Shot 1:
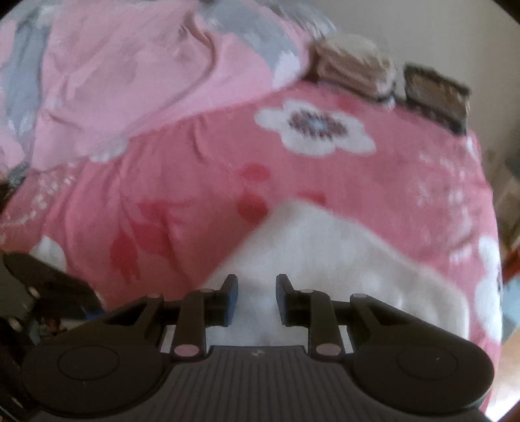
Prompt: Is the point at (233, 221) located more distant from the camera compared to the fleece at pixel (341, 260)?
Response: Yep.

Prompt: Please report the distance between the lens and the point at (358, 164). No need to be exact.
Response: 386 mm.

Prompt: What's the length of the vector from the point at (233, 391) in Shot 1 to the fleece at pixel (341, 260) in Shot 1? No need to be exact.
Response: 173 mm.

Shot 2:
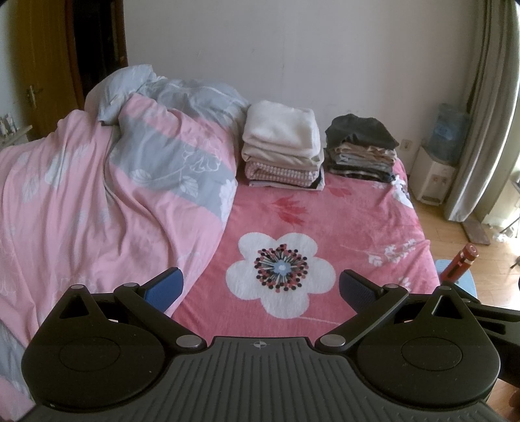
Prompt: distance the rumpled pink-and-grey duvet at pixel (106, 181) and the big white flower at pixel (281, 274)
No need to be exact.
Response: 468 mm.

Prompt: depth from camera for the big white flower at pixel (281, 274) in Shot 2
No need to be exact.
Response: 580 mm.

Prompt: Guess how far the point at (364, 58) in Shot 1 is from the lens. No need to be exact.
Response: 545 mm.

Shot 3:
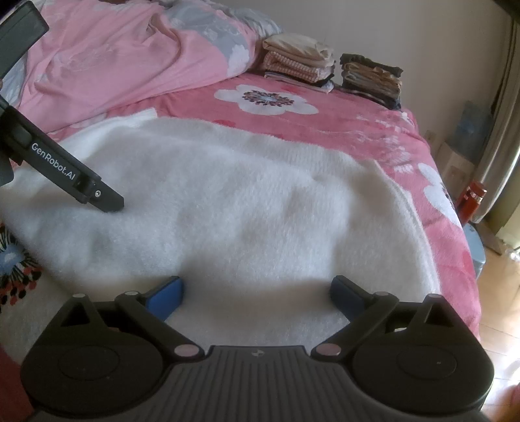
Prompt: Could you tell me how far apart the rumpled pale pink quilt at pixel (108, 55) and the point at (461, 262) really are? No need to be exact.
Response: 746 mm.

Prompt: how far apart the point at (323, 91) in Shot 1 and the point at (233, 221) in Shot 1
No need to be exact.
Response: 604 mm.

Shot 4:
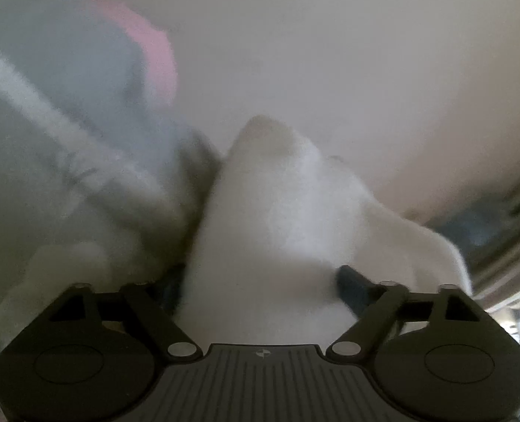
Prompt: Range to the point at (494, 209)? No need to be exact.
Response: 991 mm.

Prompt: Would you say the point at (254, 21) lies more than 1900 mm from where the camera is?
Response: Nope.

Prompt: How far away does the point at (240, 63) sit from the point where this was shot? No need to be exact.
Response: 913 mm.

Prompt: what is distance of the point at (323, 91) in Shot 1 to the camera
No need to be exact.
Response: 658 mm.

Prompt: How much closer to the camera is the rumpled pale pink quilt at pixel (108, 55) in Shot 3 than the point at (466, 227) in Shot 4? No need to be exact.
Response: 703 mm.

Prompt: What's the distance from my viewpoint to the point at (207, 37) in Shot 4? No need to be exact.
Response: 845 mm.

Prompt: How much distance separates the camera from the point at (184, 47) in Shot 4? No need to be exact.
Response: 874 mm.

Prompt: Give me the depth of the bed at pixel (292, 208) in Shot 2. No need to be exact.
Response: 748 mm.

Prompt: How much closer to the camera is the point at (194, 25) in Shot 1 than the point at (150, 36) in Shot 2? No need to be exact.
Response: 809 mm.

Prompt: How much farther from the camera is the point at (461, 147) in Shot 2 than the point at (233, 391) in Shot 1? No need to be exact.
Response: 1178 mm.

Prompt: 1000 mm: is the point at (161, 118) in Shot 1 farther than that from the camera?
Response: Nope.

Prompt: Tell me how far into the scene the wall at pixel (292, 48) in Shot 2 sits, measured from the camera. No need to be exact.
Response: 1278 mm.

